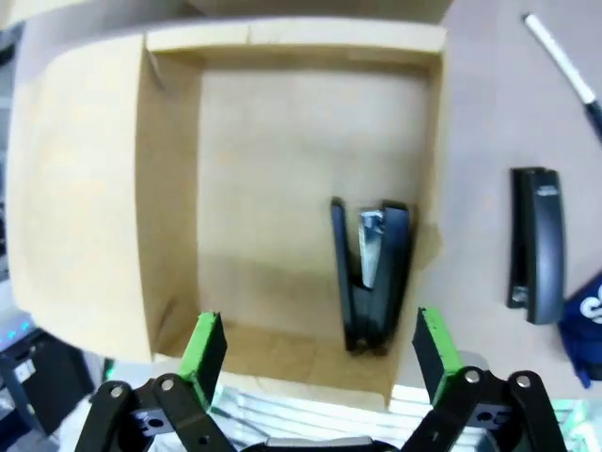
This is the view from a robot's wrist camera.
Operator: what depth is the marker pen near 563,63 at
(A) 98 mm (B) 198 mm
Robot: B
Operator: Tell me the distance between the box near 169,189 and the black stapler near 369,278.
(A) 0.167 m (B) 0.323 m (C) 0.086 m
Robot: A
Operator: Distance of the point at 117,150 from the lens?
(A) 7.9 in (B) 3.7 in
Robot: A
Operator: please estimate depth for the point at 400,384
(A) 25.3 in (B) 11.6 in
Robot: B
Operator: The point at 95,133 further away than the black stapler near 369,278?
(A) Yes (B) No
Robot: B
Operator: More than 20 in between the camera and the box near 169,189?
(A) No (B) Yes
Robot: A
